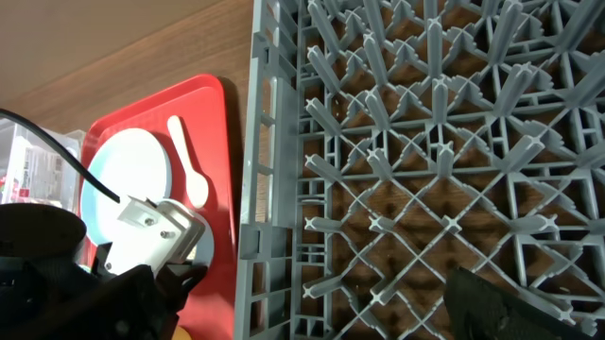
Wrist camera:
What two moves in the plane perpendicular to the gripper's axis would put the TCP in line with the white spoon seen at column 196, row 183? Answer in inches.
5.5 in left, then 4.5 in down
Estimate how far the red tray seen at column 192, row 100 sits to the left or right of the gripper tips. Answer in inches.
6.4 in left
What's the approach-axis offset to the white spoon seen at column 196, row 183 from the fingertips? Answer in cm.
around 29.0 cm
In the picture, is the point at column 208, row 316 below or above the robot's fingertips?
below
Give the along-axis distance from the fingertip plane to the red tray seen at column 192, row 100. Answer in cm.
around 38.2 cm
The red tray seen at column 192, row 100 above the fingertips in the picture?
yes
